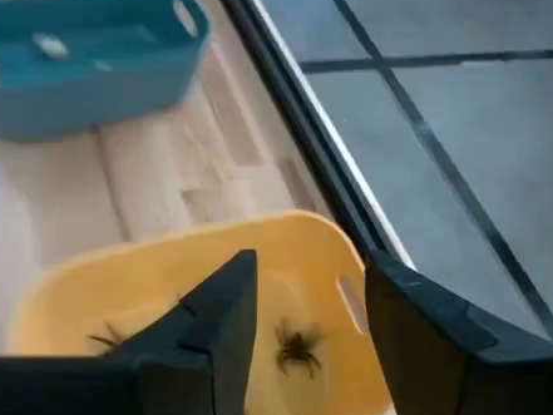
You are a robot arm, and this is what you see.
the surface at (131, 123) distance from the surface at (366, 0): 2.08 m
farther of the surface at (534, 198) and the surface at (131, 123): the surface at (534, 198)
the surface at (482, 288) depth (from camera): 1.33 m
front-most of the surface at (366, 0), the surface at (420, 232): the surface at (420, 232)
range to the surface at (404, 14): 2.06 m
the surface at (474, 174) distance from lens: 1.60 m
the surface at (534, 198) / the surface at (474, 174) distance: 0.28 m
